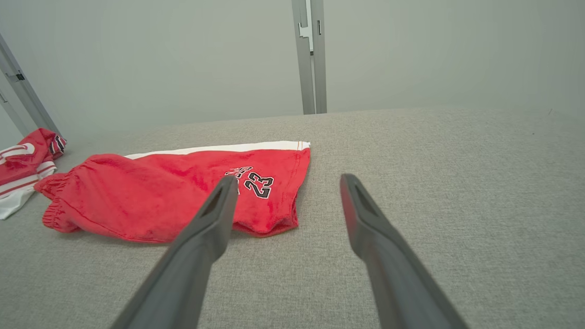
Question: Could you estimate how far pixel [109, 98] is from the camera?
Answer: Roughly 33.8 inches.

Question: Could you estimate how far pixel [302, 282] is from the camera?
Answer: Roughly 8.4 inches.

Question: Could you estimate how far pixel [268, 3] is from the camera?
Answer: Roughly 26.3 inches.

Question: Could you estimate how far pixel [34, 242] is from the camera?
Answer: Roughly 11.1 inches.

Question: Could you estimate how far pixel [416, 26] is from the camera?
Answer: Roughly 26.2 inches.

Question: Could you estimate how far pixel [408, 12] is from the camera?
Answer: Roughly 25.6 inches.

